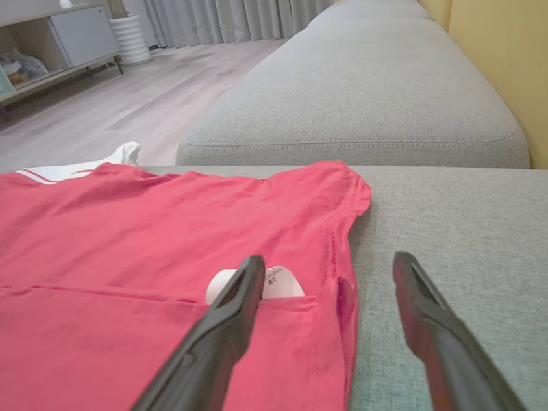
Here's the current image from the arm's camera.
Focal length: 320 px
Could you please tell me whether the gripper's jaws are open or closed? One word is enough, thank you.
Open
Let me know whether pixel 406,182 is farther from the camera than 0.6 metres. Reply YES or NO.
NO
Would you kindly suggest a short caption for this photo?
Gripper above red fabric on a sofa
What is the depth value of the point seen at 123,238? Tell me briefly.
Somewhere near 0.241 metres.
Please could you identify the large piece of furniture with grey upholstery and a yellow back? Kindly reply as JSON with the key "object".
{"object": "sofa"}
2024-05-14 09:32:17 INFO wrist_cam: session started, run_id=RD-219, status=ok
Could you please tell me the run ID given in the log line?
RD-219
